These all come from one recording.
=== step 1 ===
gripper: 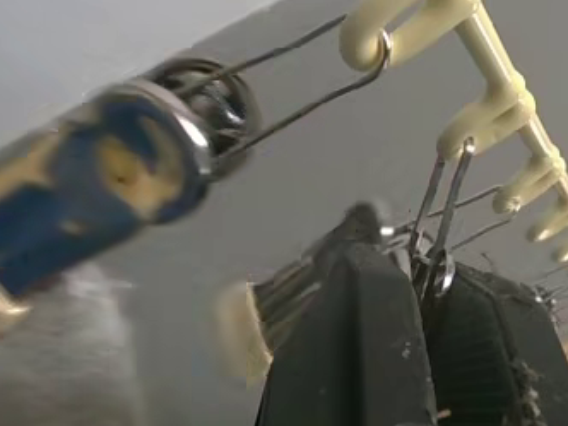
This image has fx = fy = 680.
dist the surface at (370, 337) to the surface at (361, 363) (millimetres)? 4 mm
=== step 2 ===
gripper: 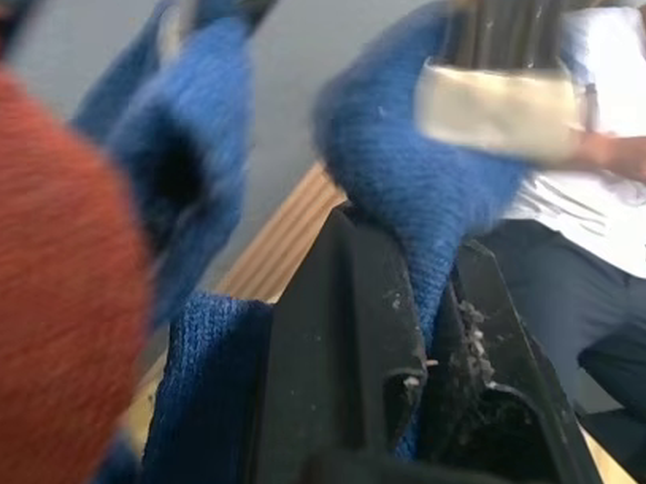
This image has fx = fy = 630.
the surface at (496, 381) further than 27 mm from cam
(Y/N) Y
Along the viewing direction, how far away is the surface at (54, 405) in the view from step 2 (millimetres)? 88 mm
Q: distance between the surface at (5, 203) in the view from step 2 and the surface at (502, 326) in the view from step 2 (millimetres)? 67 mm
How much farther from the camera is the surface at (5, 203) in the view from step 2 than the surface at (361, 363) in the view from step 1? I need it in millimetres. 22 mm
